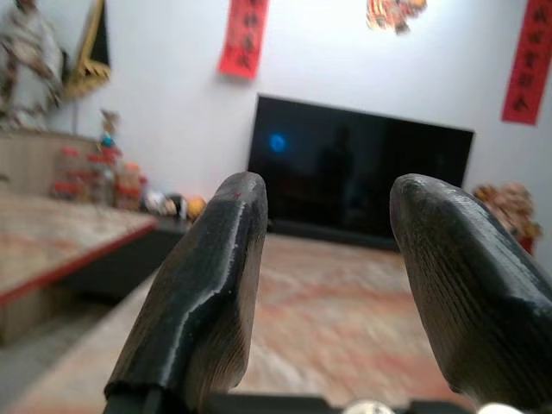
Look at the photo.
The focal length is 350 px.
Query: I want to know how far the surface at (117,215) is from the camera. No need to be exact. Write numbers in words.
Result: ninety-five centimetres
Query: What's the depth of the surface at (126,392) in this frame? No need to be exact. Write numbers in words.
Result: six centimetres
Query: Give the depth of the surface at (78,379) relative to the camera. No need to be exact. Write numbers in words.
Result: thirty centimetres
